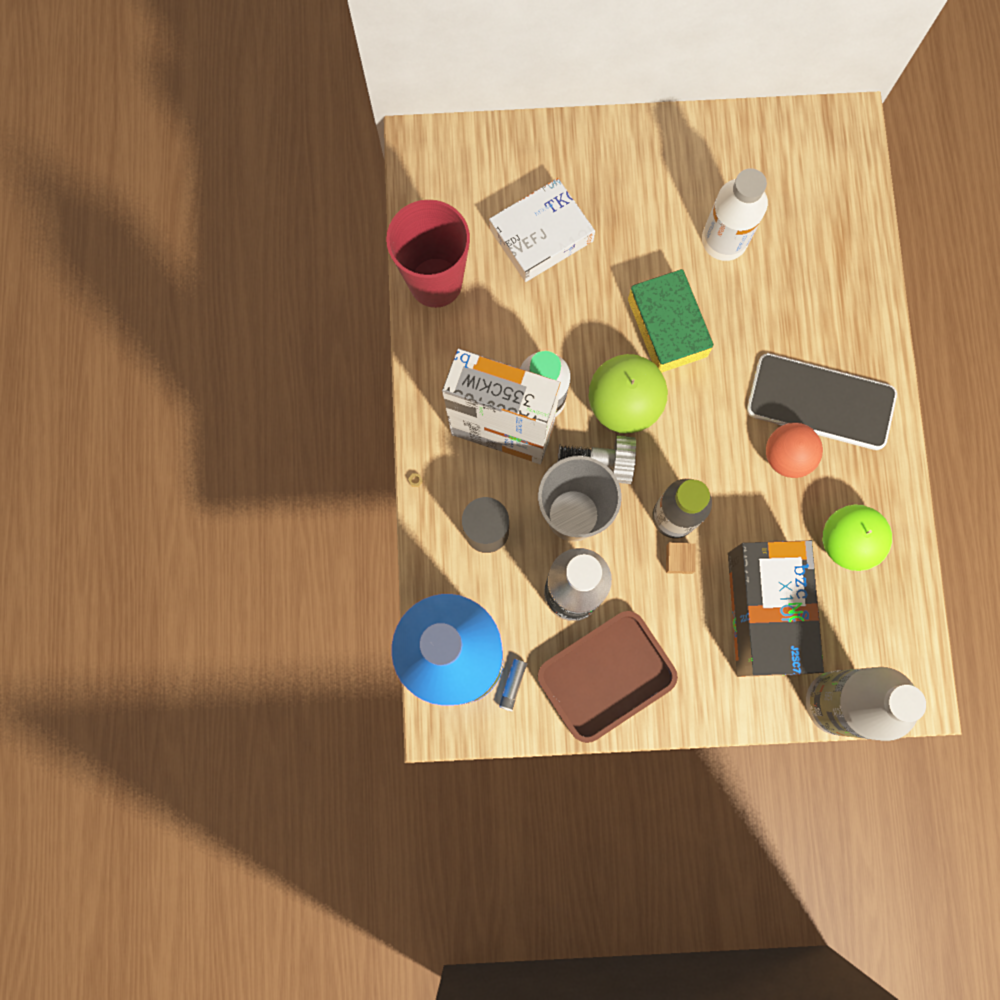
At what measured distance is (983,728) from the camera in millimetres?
1662

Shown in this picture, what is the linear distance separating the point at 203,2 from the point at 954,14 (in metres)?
1.317

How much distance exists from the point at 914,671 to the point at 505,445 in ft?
1.534

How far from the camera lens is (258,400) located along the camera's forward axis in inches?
69.52

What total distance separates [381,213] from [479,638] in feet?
3.853

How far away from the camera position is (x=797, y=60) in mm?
1128

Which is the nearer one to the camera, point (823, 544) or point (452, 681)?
point (452, 681)

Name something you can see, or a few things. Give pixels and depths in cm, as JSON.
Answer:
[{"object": "box", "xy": [541, 229], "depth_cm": 113.8}, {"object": "sponge", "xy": [670, 320], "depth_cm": 111.0}]

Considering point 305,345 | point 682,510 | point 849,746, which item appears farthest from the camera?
point 305,345

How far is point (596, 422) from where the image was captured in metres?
1.128

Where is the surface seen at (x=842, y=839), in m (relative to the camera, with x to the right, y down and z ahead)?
(0.519, 0.514, 1.633)

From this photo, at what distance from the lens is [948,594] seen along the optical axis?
66.92 inches

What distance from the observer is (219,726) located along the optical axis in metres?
1.670

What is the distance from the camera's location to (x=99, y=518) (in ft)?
5.682

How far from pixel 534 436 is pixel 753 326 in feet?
0.981

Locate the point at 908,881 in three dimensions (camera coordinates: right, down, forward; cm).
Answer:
(61.4, 57.4, 162.1)

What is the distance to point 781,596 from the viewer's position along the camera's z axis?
1.021m

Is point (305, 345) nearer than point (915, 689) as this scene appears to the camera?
No
